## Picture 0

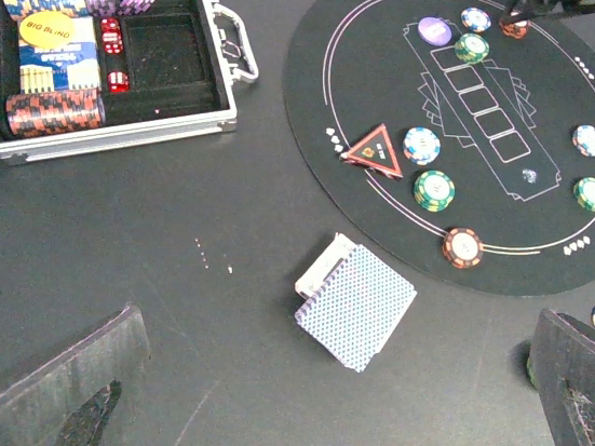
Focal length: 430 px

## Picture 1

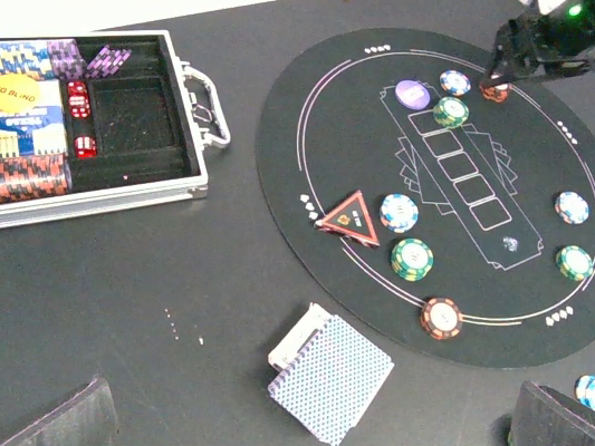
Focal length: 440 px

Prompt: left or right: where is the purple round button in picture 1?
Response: right

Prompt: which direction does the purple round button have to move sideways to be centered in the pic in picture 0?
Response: left

